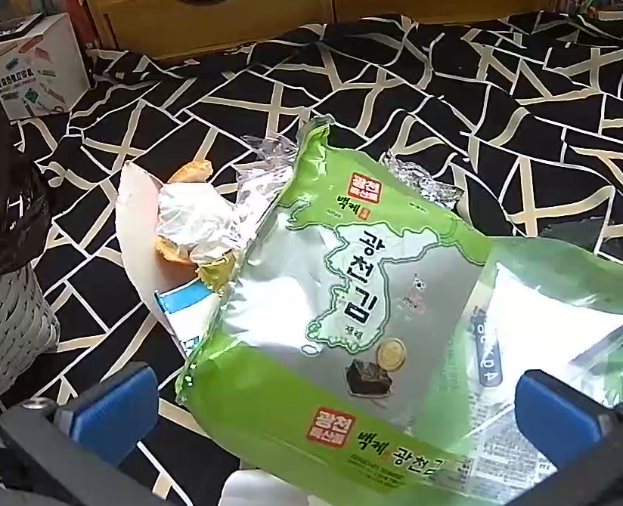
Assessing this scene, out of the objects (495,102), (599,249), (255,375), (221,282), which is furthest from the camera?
(495,102)

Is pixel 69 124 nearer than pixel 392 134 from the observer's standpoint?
No

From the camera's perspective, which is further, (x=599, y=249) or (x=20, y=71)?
(x=20, y=71)

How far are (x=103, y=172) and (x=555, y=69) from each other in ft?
1.445

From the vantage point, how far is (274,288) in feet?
0.818

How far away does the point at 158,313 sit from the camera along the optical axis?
0.365m

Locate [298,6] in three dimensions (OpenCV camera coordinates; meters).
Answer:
(-0.016, -0.259, 0.555)

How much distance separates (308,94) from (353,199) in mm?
283

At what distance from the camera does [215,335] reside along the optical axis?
24.0 centimetres

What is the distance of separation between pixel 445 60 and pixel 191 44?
0.273m

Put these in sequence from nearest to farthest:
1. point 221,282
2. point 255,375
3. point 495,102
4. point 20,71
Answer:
1. point 255,375
2. point 221,282
3. point 495,102
4. point 20,71

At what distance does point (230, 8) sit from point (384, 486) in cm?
49.3

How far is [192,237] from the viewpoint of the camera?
347mm

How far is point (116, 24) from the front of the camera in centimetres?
55.4

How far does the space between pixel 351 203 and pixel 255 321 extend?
71 millimetres

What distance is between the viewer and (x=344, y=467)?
0.247m

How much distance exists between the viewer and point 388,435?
0.245m

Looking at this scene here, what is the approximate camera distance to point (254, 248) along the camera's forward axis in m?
0.258

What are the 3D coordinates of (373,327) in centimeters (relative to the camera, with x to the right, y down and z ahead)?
(2.7, 3.3, 24.7)

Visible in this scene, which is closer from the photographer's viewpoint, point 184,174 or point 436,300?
point 436,300

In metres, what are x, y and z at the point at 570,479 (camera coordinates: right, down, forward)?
(0.034, 0.030, 0.065)

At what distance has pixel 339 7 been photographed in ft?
1.836

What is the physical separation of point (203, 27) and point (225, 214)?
311mm
